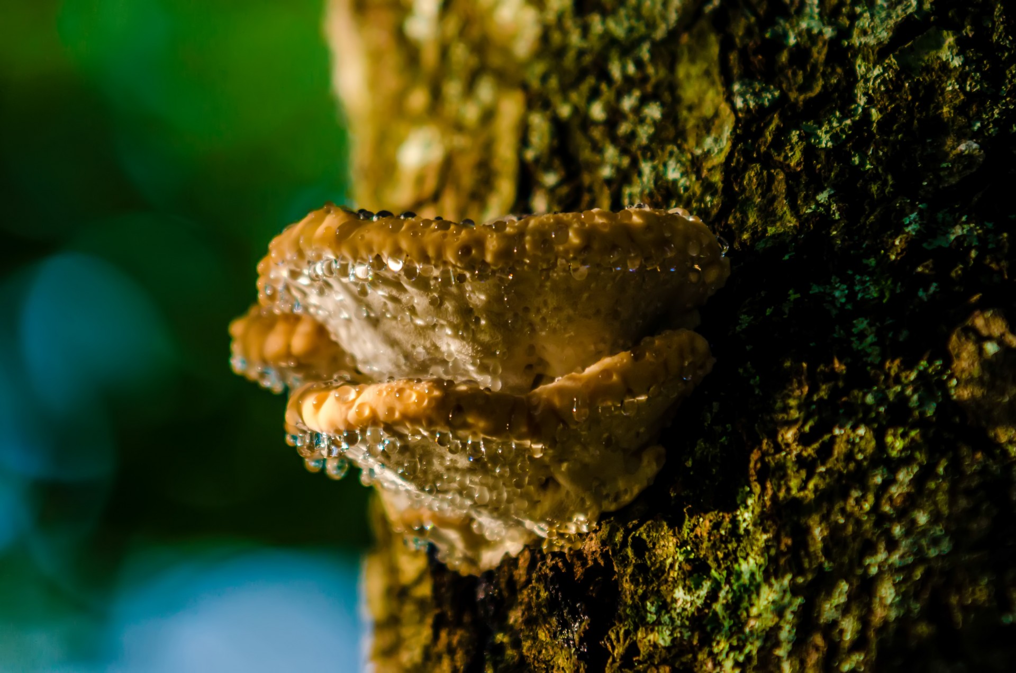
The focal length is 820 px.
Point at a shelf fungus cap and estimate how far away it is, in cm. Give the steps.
Location: (482, 362)
Edges: (235, 362), (710, 362)
Size in pixels = 710 - 235 = 475 px
True size: about 7.0 cm
Distance = focal length * true size / size in pixels = 820 * 7.0 / 475 = 12.1 cm
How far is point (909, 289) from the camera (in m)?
0.116
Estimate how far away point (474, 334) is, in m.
0.122
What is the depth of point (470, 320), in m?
0.121
